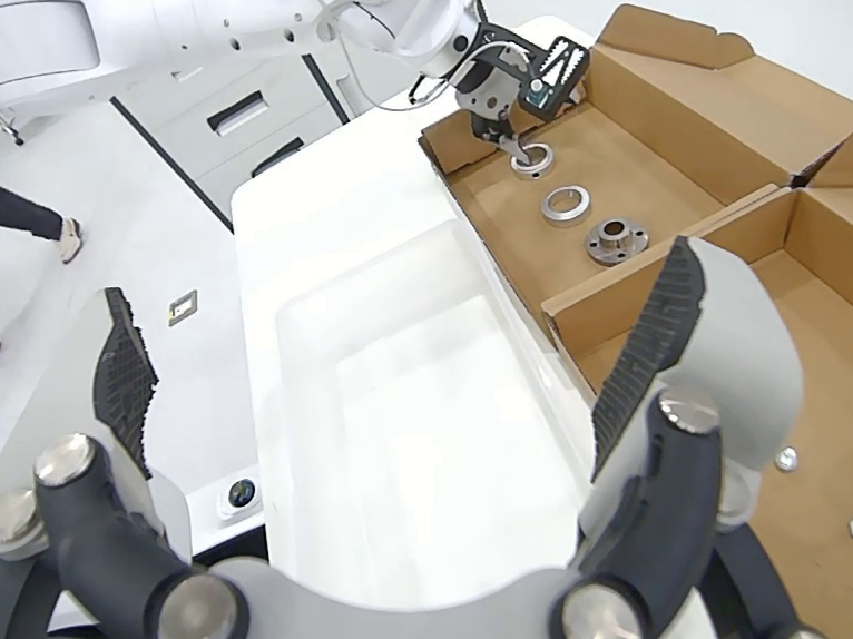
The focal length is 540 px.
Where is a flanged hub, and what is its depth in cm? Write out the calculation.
Position in the image: (613, 238)
Opposite edges: (587, 254), (641, 227)
Size in pixels = √((641 - 587)² + (254 - 227)²) = 60 px
Actual size ≈ 5.6 cm
Depth = focal length × actual size / size in pixels = 540 × 5.6 / 60 = 50.4 cm
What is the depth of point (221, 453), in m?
1.375
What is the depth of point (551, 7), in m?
2.190
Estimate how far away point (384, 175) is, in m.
0.733
